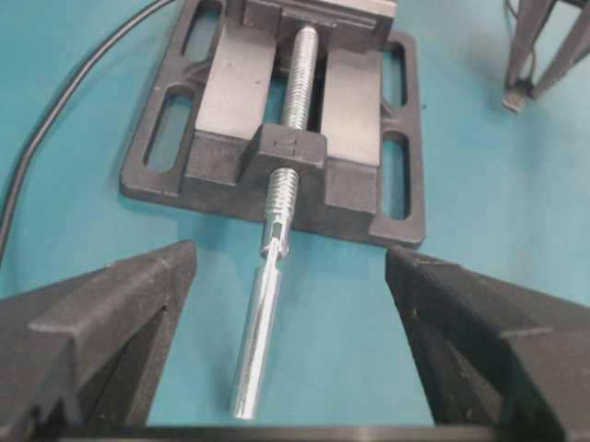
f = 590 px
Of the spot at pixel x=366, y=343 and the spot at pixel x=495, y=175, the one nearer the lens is the spot at pixel x=366, y=343.
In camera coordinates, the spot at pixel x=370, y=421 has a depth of 26 cm.
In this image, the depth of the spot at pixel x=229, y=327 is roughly 27 cm.
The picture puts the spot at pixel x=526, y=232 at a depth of 35 cm.
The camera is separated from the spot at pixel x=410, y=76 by 40 cm.
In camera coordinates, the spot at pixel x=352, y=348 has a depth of 28 cm.
